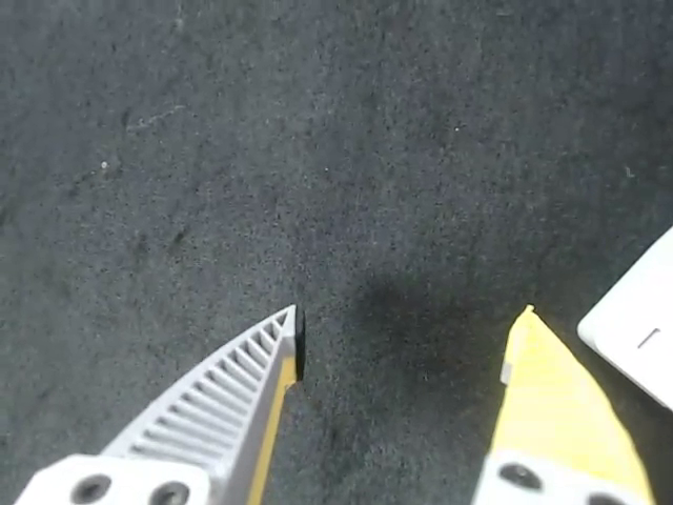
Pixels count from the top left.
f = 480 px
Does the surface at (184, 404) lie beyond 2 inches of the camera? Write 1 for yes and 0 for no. 1
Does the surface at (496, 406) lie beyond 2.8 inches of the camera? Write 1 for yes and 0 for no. 1
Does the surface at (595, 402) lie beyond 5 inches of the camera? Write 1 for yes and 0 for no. 0
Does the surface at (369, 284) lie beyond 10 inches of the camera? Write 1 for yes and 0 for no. 0
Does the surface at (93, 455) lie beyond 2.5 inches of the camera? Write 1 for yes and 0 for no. 1
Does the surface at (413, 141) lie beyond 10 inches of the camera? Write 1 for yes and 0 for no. 0
